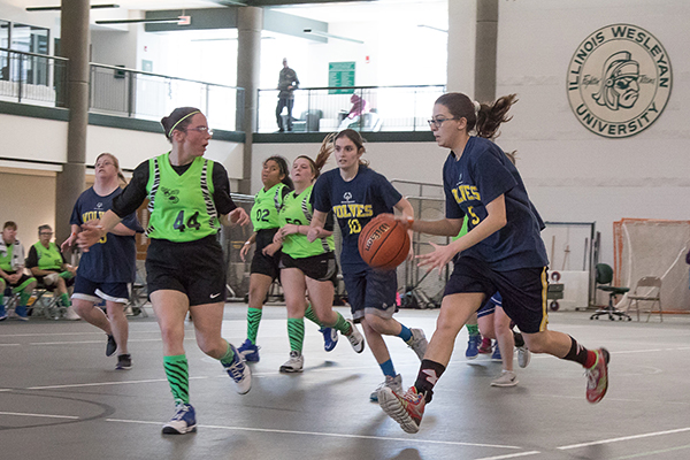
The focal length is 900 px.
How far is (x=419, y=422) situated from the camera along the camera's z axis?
4637 millimetres

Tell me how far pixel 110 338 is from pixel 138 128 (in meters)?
14.2

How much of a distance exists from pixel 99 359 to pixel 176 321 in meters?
3.83

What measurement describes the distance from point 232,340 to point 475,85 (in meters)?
13.2

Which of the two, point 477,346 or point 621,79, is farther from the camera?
point 621,79

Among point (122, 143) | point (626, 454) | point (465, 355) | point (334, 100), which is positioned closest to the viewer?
point (626, 454)

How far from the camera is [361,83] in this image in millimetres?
31016

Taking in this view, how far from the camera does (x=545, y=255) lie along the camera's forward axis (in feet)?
16.7

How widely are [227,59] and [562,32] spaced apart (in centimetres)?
1413

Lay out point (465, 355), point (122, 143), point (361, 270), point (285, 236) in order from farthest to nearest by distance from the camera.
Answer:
point (122, 143) > point (465, 355) > point (285, 236) > point (361, 270)

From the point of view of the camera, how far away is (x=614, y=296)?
1992cm

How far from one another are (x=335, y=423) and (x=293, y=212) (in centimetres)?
317

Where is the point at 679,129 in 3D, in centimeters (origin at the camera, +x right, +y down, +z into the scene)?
(782, -235, 2098)

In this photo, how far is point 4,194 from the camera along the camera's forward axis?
989 inches

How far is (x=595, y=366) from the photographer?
551 cm

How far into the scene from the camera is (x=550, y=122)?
2189 cm

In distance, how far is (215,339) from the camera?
530cm

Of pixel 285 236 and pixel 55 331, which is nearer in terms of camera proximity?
pixel 285 236

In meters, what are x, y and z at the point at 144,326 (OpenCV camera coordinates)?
(-2.92, 1.40, 13.05)

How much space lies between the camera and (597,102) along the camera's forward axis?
70.9 ft

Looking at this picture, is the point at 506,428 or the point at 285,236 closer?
the point at 506,428

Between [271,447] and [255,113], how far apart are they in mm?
20972

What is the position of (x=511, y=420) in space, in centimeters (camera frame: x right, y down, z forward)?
(103, 117, 554)
